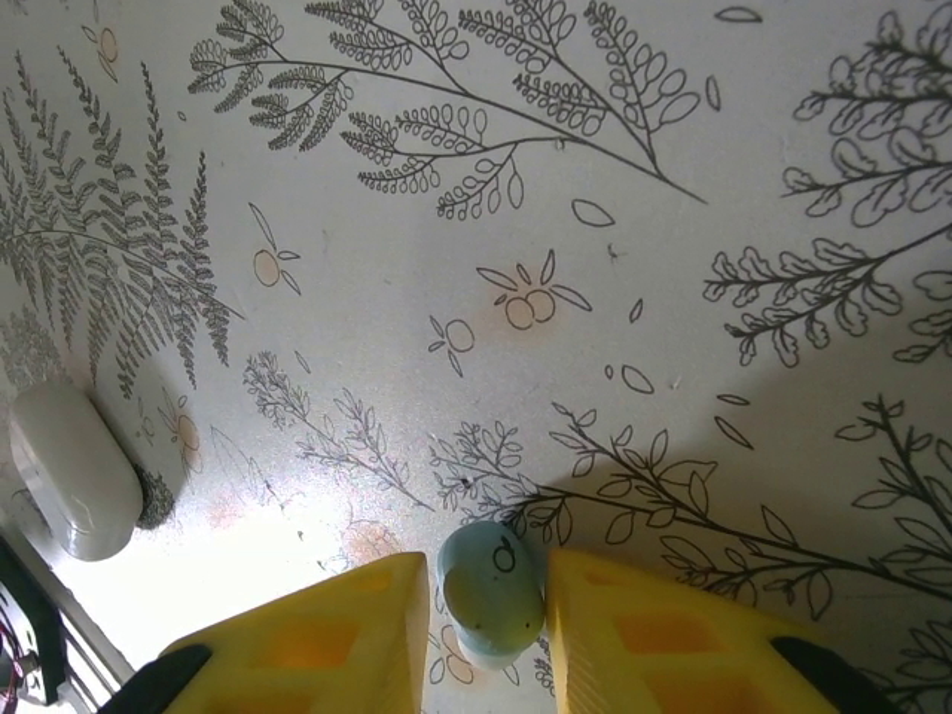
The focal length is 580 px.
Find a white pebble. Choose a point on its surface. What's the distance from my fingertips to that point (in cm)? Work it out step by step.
Where the fingertips would meet: at (487, 577), depth ≈ 9.3 cm
White pebble: at (67, 469), depth ≈ 17.9 cm
Forward = object depth - fingertip depth = 17.9 - 9.3 = 8.6 cm
Right of the fingertips ≈ -13.0 cm
Down from the fingertips ≈ -0.1 cm
Straight-line distance = √(forward² + right² + down²) = √(8.6² + (-13.0)² + (-0.1)²) = 15.6 cm
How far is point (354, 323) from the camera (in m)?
0.112
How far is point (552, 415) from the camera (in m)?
0.091
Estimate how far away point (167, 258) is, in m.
0.147
